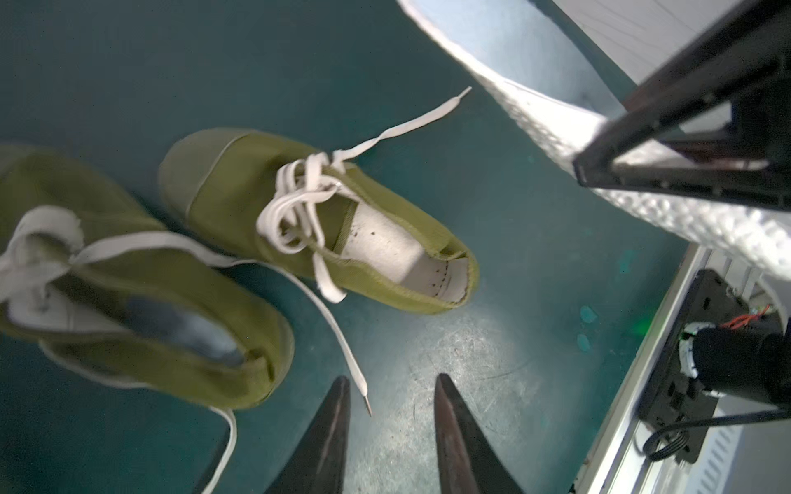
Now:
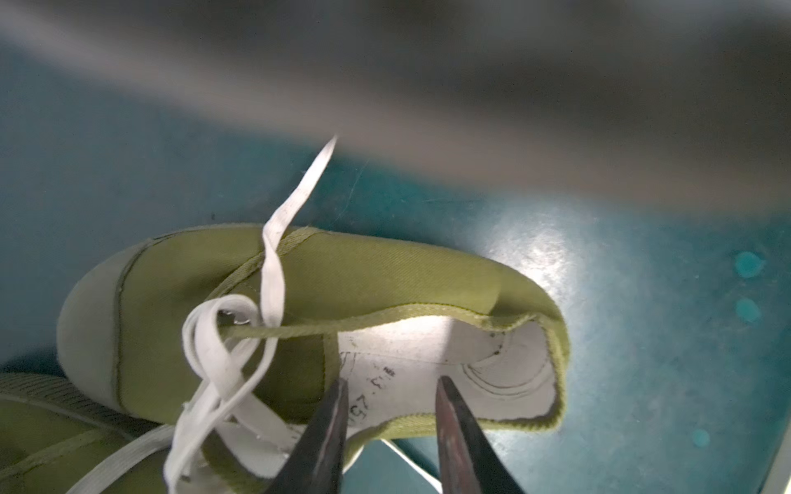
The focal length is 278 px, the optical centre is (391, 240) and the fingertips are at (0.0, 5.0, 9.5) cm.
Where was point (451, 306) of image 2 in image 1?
[423, 234]
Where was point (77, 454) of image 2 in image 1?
[144, 226]
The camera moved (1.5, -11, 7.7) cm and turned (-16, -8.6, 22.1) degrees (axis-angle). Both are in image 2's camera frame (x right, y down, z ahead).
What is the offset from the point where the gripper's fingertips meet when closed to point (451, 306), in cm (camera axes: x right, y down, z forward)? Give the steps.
Same point in image 1: (423, 234)
Lens distortion: small
With the camera's turn undone = (423, 234) rotated by (16, 8.6, -22.1) degrees = (448, 133)
Disparity in y = 133 - 306 = -173 px
Pixels from centre = 133 - 240 = -107 px
Depth = (focal length * move down - pixels from centre * move ahead) / disparity = (278 * (-11) - (-107) * 7.7) / (-173) = (-3058 - (-823.9)) / (-173) = -2234.1 / (-173) = 12.9 cm
Right of the camera ≈ 2.8 cm
Down from the camera ≈ 2.9 cm
From the fingertips = (right, down, depth) - fingertips = (2.8, 2.9, 12.9) - (0.0, 5.0, 9.5) = (2.8, -2.1, 3.4) cm
Between the fingers? no
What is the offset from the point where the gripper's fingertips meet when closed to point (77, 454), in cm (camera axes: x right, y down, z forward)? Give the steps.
Same point in image 1: (144, 226)
Lens distortion: small
With the camera's turn undone = (144, 226) rotated by (16, 8.6, -22.1) degrees = (206, 232)
Disparity in y = 232 - 454 = -222 px
Pixels from centre = 232 - 240 = -8 px
Depth = (focal length * move down - pixels from centre * move ahead) / disparity = (278 * (-11) - (-8) * 7.7) / (-222) = (-3058 - (-61.6)) / (-222) = -2996.4 / (-222) = 13.5 cm
Right of the camera ≈ -15.3 cm
Down from the camera ≈ 9.8 cm
From the fingertips = (right, down, depth) - fingertips = (-15.3, 9.8, 13.5) - (0.0, 5.0, 9.5) = (-15.3, 4.8, 4.0) cm
Between the fingers? no
